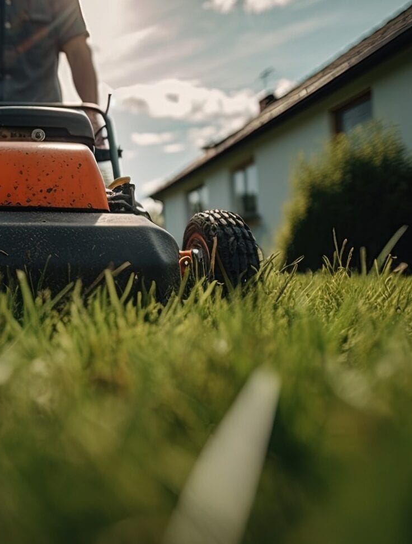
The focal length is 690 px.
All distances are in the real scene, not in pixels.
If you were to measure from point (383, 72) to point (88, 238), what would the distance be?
9612 millimetres

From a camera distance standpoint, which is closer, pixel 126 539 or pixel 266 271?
pixel 126 539

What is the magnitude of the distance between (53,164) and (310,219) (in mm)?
6316

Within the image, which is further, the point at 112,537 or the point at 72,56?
the point at 72,56

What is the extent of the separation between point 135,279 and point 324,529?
6.53ft

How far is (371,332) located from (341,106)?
11.6m

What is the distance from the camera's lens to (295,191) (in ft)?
30.9

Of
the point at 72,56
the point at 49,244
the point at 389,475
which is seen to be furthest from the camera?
the point at 72,56

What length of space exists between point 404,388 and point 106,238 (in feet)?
5.58

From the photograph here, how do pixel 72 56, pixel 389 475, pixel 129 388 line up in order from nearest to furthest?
pixel 389 475 < pixel 129 388 < pixel 72 56

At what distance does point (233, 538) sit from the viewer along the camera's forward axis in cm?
65

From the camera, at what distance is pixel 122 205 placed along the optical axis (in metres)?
3.32

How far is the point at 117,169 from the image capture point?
405 centimetres

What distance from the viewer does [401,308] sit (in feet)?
8.90

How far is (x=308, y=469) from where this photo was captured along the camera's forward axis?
0.81m

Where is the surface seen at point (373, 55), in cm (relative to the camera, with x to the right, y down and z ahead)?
(254, -329, 1049)

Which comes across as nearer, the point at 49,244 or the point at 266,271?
the point at 49,244

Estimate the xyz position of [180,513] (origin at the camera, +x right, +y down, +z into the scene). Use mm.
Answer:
(-25, 241, 692)

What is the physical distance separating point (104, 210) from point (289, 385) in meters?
2.12

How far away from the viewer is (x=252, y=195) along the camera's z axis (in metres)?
17.7

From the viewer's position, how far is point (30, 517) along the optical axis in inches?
28.5

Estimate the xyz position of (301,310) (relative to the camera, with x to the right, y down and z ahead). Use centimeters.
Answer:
(25, 10, 181)

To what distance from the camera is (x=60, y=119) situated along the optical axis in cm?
343
